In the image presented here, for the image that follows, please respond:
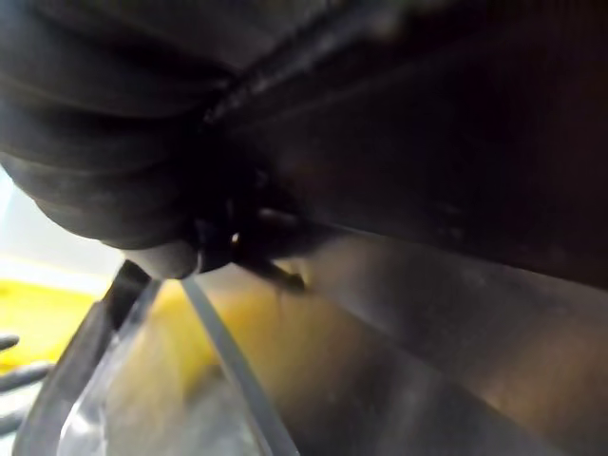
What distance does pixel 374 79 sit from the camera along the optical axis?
52mm

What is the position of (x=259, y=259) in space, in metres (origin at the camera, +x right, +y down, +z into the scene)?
(-0.012, 0.007, 0.096)

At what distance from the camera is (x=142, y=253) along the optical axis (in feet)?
0.268

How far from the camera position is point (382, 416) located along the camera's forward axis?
60mm

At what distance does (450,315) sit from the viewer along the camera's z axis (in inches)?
2.37

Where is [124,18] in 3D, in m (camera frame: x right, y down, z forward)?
(-0.024, -0.031, 0.040)

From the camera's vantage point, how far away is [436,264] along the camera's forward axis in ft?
0.212

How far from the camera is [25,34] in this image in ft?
0.127

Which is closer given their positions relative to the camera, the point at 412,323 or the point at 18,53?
the point at 18,53

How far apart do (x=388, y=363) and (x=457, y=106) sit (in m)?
0.053

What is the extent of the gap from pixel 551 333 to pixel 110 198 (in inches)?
3.65

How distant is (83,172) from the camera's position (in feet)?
0.190

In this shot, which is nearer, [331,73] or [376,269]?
[331,73]

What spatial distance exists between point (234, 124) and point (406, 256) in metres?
0.052

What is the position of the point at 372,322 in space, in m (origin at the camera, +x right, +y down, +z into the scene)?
(0.019, 0.020, 0.070)

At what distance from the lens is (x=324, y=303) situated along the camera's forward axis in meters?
0.079

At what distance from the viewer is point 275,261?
9.1 centimetres

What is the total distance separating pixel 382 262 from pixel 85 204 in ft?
0.232

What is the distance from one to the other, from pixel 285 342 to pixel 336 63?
0.069m

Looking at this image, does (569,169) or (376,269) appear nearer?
(569,169)

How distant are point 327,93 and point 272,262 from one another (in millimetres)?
53
